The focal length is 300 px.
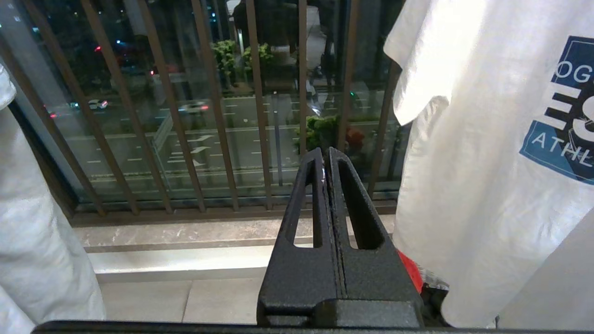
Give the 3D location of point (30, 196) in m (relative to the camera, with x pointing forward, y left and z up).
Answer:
(0.578, 0.511, -0.051)

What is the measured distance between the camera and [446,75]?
0.44 m

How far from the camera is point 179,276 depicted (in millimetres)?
1297

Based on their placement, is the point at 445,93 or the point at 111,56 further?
the point at 111,56

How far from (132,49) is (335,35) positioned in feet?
1.82

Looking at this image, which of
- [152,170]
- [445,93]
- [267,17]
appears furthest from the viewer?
[152,170]

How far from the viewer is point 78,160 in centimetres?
106.3

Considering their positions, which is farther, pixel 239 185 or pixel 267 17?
pixel 239 185

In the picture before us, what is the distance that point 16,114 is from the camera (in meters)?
0.93

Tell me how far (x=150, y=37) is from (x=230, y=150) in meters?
0.41

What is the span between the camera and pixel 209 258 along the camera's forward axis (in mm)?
1238

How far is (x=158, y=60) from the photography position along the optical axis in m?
0.84

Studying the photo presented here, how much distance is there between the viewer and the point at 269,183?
1.14 meters

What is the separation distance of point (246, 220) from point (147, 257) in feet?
1.42

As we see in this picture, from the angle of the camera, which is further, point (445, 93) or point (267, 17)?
point (267, 17)

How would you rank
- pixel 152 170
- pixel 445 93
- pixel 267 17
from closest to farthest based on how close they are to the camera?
pixel 445 93 < pixel 267 17 < pixel 152 170

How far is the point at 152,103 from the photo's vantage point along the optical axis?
3.034ft

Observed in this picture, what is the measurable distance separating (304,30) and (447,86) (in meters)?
0.48

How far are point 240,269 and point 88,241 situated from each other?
0.59 meters

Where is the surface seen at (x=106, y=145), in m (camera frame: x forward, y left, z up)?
(1.012, 0.636, 0.085)

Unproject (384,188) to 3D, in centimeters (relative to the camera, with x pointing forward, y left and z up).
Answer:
(119.1, -35.1, -7.0)

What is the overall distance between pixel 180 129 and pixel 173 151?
10.4 cm

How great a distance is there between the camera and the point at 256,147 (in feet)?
3.45
